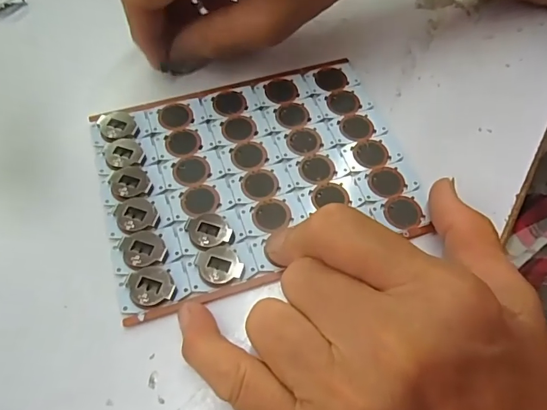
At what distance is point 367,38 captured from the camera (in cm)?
27.2

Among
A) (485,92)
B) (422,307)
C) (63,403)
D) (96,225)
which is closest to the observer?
(422,307)

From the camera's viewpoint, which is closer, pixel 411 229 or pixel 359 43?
pixel 411 229

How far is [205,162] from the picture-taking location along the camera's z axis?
0.218 metres

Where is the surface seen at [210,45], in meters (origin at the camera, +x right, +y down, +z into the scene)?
(-0.033, -0.083, 0.224)

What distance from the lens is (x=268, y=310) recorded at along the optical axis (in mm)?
155

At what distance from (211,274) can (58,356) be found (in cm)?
6.8

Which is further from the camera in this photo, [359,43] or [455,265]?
[359,43]

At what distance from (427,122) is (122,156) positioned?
6.47 inches

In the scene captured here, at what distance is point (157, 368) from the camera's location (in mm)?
171

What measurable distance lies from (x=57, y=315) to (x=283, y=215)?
10.6cm

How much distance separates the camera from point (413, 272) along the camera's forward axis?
5.16 inches

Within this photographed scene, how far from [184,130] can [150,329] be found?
0.103 metres

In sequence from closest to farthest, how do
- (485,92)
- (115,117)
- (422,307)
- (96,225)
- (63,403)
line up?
(422,307) → (63,403) → (96,225) → (115,117) → (485,92)

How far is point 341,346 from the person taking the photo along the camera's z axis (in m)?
0.131

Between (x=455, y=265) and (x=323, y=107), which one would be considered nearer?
(x=455, y=265)

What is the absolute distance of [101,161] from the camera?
216 mm

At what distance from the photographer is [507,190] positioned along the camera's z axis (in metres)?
0.215

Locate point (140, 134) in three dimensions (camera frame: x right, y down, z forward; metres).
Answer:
(-0.070, -0.037, 0.224)

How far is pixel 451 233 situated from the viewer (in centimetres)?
18.0

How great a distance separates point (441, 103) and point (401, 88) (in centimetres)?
2.4

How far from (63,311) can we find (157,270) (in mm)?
42

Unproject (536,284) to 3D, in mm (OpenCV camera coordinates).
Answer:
(153, 46, 250)
